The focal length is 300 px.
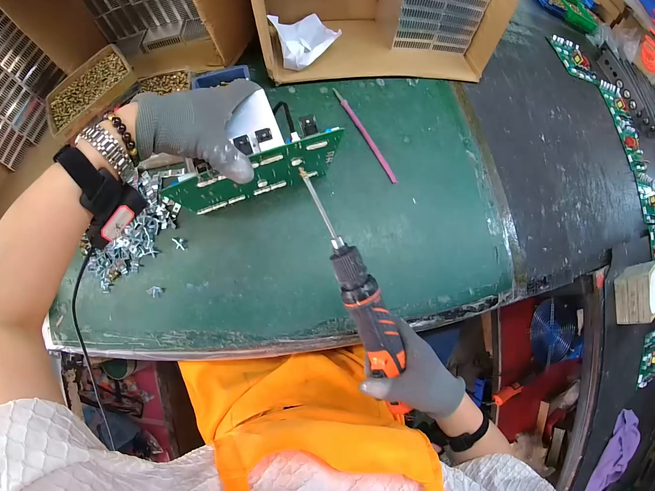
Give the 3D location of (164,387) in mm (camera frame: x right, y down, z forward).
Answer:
(-460, 433, 719)

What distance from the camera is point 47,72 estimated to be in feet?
1.166

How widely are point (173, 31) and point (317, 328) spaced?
62.0cm

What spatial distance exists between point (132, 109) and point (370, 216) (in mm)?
330

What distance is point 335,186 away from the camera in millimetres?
430

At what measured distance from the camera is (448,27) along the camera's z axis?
0.415m

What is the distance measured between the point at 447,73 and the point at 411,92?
0.106 metres

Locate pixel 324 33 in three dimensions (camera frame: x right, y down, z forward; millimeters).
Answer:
(9, -385, 452)

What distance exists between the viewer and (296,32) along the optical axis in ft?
1.523

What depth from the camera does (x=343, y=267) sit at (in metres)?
0.294

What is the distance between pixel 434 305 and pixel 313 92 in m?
0.384

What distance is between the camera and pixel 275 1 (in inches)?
16.87

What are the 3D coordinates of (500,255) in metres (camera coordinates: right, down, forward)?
(0.280, 0.020, 0.425)

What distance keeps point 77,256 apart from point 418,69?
2.281 feet

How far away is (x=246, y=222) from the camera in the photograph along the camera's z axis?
41.3 cm

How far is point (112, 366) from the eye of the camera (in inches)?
21.24

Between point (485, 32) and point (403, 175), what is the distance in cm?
34.9

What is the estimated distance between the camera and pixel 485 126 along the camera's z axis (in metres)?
0.469
